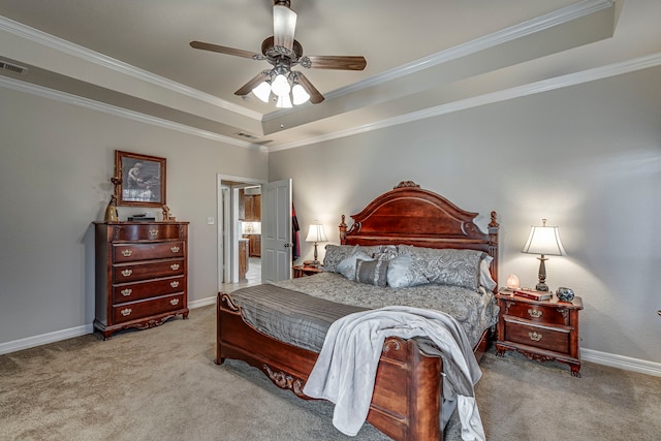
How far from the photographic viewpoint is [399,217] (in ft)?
13.4

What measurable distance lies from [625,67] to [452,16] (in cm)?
168

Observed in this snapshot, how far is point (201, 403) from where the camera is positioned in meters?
2.25

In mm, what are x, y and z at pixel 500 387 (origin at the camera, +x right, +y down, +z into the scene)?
(1334, 1313, 2459)

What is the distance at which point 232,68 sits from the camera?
3434mm

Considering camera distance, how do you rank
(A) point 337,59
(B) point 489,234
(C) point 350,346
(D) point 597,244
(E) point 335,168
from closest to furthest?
(C) point 350,346 < (A) point 337,59 < (D) point 597,244 < (B) point 489,234 < (E) point 335,168

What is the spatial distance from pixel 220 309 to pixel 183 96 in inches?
109

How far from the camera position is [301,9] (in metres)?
2.51

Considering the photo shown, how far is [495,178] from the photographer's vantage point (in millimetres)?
3484

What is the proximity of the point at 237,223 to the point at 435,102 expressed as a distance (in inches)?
183

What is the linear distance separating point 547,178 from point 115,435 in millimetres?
4115

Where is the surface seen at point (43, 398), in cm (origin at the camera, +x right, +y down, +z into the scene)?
(-212, 131, 232)

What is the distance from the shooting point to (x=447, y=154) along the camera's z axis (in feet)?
12.5

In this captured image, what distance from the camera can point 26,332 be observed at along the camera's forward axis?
3262 mm

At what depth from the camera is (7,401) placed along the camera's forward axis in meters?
2.27

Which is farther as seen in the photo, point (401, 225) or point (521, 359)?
point (401, 225)

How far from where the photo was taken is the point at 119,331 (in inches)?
143

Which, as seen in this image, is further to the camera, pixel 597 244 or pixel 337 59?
pixel 597 244

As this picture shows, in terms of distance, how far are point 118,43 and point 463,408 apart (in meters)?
4.06

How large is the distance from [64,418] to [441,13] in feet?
13.2

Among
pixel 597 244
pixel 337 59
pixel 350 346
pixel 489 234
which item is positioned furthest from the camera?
pixel 489 234

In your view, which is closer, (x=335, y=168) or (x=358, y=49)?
(x=358, y=49)

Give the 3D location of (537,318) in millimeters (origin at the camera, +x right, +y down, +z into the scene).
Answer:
(1872, 887, 2832)
